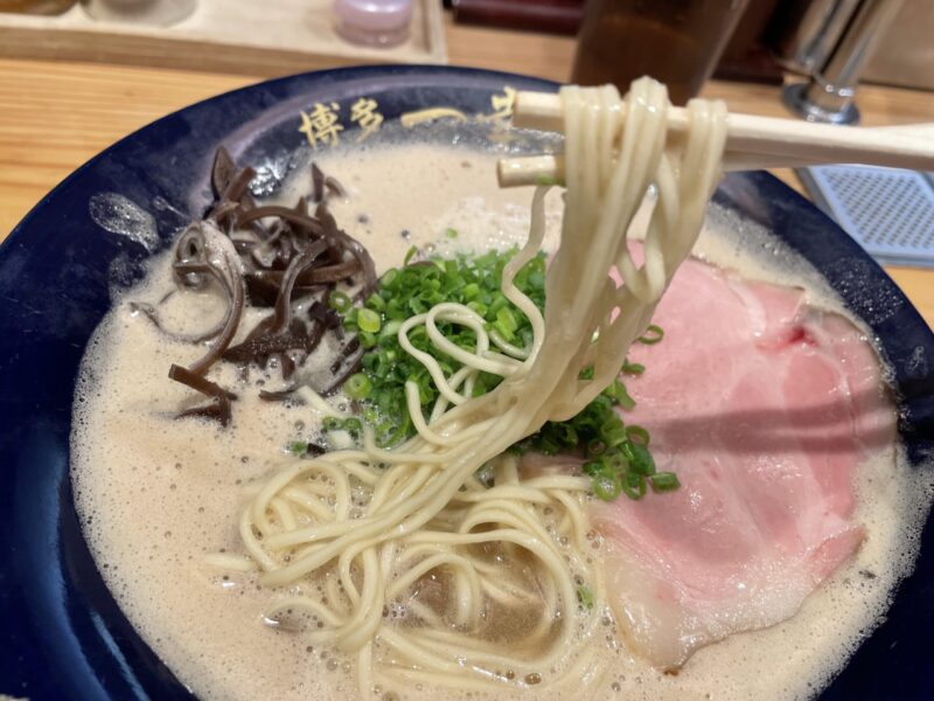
<question>Estimate the true distance between the green onion garnish at [500, 317] and the pink pork slice at [741, 463]. Reply in plain English.</question>
<answer>Straight line: 2.6 in.</answer>
<question>Camera-to-pink pork slice at [741, 463] range? Reply in plain English.</question>
<answer>I'd say 8.8 in.</answer>
<question>Compute the real length of the green onion garnish at [500, 317]. Reply in plain English.</question>
<answer>3.5 in.</answer>
